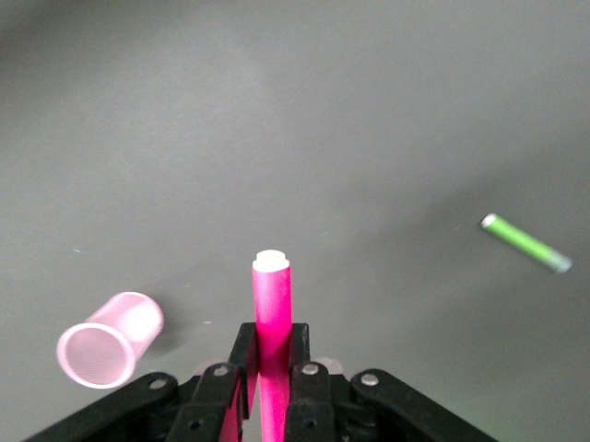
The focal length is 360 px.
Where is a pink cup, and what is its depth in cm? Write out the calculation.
Position in the image: (101, 349)
Endpoints: (93, 314), (134, 370)
Size in the image = √((134 - 93)² + (370 - 314)²) = 69 px
Physical size ≈ 8.6 cm
Distance = focal length × physical size / size in the image = 360 × 8.6 / 69 = 44.9 cm
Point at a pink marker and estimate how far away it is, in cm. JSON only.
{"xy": [271, 271], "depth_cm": 14.4}
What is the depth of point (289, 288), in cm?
15.0
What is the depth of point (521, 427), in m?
0.547
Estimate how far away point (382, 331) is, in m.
0.514
